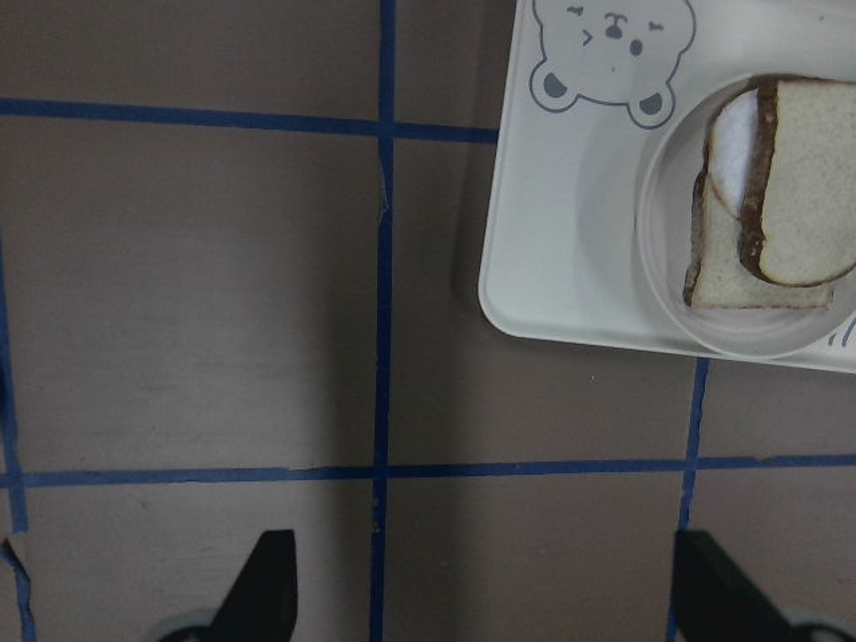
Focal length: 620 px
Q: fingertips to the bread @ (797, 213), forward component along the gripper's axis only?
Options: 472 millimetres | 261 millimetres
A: 261 millimetres
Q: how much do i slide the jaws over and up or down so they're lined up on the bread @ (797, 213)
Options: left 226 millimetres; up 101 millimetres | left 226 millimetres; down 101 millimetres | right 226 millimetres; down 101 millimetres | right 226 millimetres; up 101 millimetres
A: right 226 millimetres; up 101 millimetres
